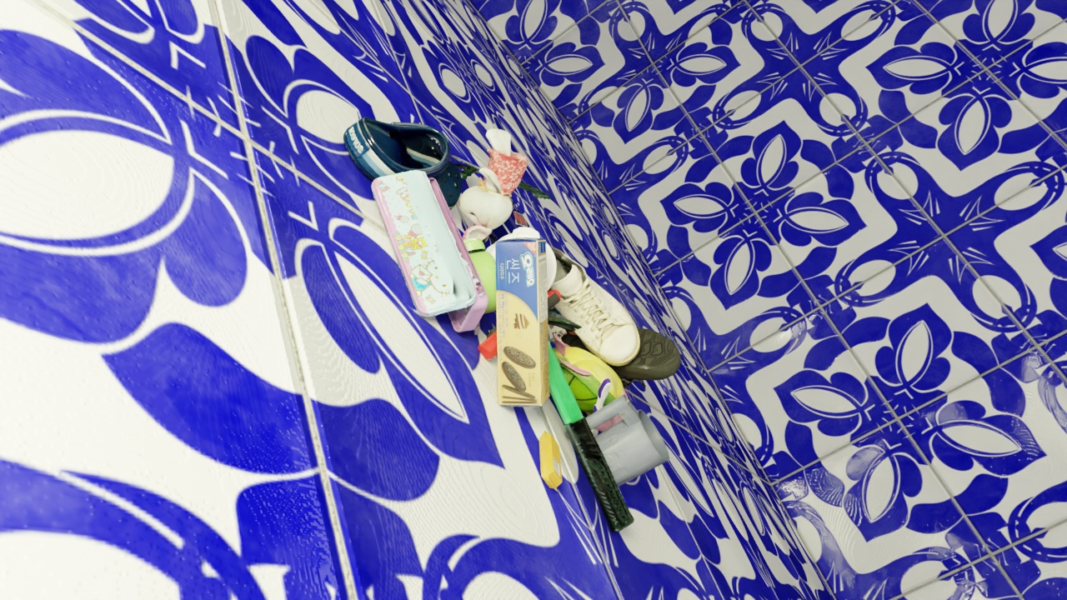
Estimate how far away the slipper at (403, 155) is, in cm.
105.7
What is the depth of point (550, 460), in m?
0.95
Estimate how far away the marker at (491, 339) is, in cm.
101.7
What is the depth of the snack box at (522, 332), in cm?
95.1
